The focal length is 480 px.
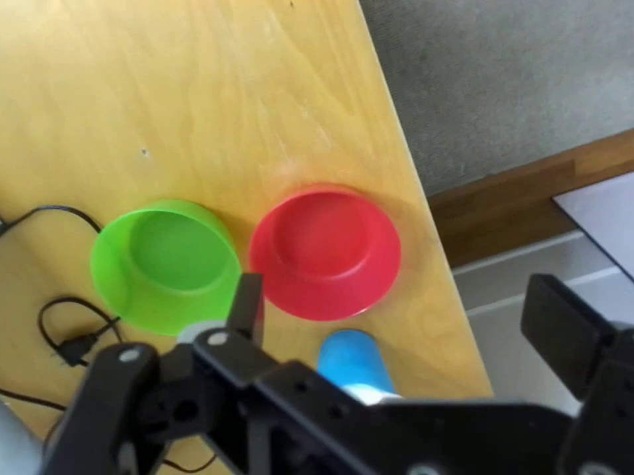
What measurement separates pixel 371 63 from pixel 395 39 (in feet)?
2.58

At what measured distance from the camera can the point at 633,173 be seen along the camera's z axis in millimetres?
1211

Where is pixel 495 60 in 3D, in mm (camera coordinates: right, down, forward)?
(394, -393, 1090)

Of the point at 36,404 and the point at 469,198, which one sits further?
the point at 469,198

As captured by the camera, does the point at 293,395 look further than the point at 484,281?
No

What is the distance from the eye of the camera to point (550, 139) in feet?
3.86

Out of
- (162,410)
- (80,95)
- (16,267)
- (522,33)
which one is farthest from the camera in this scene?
(522,33)

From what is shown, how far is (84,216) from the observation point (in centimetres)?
40.1

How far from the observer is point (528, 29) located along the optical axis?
3.486ft

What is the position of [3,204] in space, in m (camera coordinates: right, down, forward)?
(-0.262, -0.028, 0.397)

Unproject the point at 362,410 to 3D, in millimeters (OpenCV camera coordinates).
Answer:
(8, 30, 86)

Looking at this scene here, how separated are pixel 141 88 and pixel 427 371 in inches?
14.62

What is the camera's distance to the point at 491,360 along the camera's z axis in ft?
3.59

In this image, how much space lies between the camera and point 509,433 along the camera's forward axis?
89 millimetres

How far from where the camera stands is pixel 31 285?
0.43 metres

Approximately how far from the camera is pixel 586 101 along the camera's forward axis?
1.14m

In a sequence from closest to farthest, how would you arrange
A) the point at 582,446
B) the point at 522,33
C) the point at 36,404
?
1. the point at 582,446
2. the point at 36,404
3. the point at 522,33

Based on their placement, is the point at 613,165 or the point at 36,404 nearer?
the point at 36,404

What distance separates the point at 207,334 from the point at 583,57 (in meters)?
1.23

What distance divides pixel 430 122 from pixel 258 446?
3.730ft

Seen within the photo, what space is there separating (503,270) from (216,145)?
3.590 ft

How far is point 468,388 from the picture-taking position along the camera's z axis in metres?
0.50

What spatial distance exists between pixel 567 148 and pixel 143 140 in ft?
3.63
